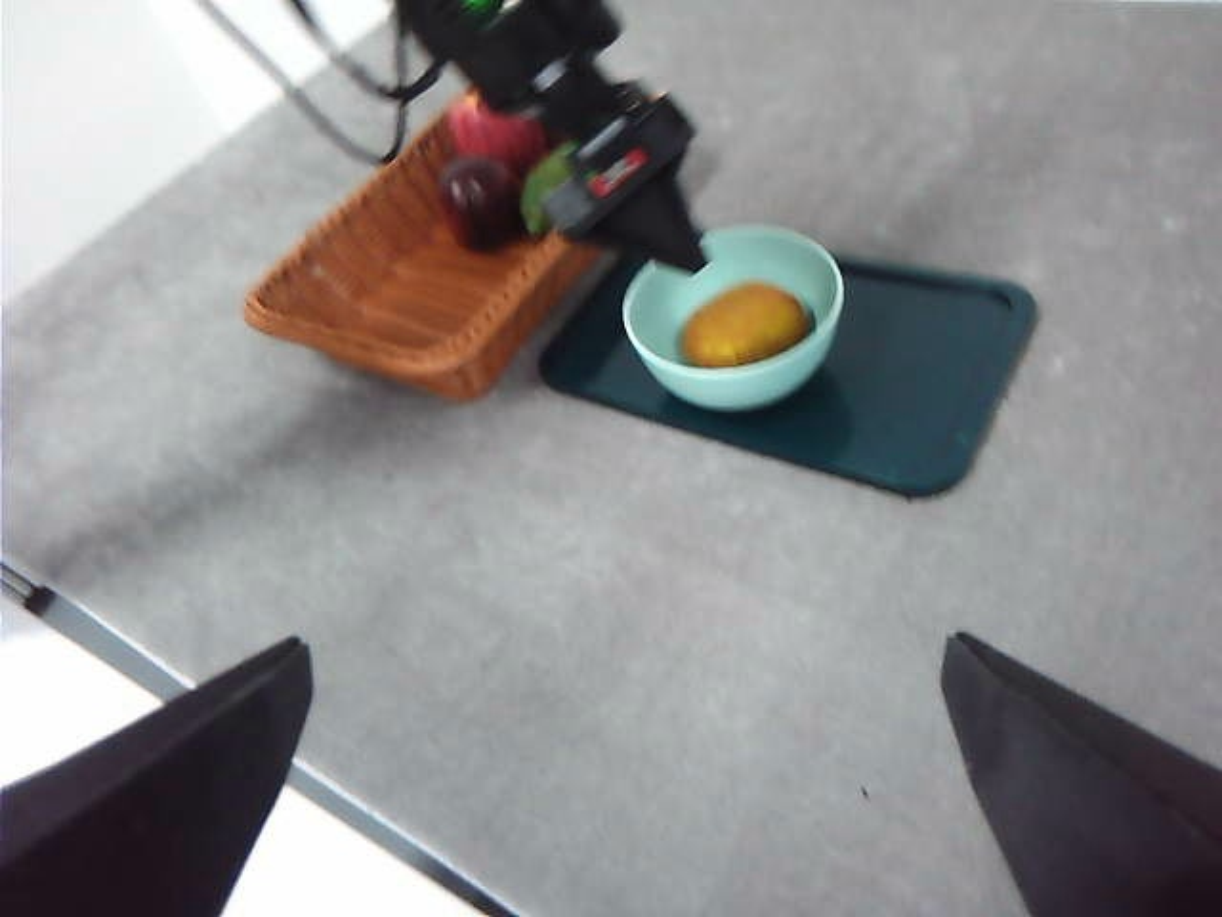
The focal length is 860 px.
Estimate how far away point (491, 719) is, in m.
0.406
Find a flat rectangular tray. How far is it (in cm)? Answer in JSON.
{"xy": [917, 383], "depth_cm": 47.7}
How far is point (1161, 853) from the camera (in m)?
0.079
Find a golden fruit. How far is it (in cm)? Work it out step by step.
Location: (747, 325)
Opposite edges: (682, 357), (796, 299)
Size in the image = sqrt((796 - 682)^2 + (357 - 299)^2) = 128 px
Actual size ≈ 7.1 cm
Depth = focal length * actual size / size in the image = 860 * 7.1 / 128 = 47.7 cm
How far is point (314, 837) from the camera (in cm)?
38.9
